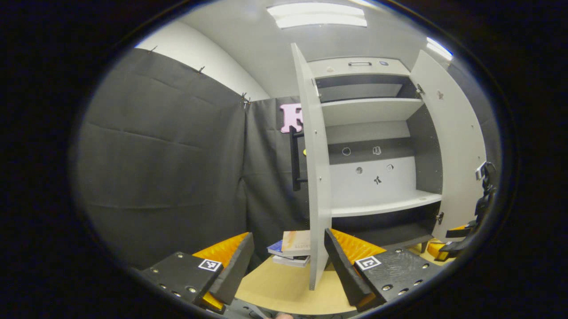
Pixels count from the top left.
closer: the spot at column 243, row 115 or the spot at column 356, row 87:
the spot at column 356, row 87
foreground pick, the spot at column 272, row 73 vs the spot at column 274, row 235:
the spot at column 274, row 235
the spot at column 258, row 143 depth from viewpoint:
1172 millimetres
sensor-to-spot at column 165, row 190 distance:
571 millimetres
